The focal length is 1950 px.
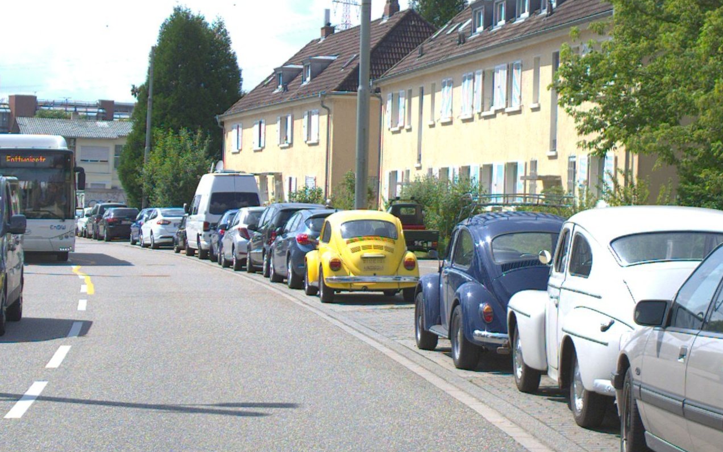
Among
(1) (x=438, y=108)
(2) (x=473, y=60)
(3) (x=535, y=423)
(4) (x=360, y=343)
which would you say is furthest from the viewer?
(1) (x=438, y=108)

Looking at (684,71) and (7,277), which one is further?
(684,71)

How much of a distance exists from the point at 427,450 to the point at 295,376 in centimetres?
532

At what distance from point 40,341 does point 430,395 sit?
24.5ft

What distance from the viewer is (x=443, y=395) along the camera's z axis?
15931 mm

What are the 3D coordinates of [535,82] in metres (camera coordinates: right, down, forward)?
(5.04, -4.12, 56.64)

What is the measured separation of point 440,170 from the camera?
225 ft

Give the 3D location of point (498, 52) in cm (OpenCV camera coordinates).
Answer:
(422, -531, 6038)

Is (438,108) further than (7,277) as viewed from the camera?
Yes

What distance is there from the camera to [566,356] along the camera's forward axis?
47.3ft

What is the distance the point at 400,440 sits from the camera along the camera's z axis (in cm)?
1288

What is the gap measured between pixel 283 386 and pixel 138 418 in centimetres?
272

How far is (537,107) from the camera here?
56.7 m

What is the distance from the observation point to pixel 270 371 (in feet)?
60.1

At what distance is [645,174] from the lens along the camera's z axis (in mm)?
47204

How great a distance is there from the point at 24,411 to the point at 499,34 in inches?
1977

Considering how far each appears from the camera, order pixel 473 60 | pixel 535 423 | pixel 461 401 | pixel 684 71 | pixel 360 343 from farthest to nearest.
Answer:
1. pixel 473 60
2. pixel 684 71
3. pixel 360 343
4. pixel 461 401
5. pixel 535 423

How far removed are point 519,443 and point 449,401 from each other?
9.00ft

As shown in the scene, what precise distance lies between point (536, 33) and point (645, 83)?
1963 cm

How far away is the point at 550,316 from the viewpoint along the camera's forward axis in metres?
15.3

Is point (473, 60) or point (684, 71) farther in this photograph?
point (473, 60)

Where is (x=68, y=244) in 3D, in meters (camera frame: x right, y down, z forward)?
(-7.67, 0.48, 50.78)

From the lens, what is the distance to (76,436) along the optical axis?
42.7ft
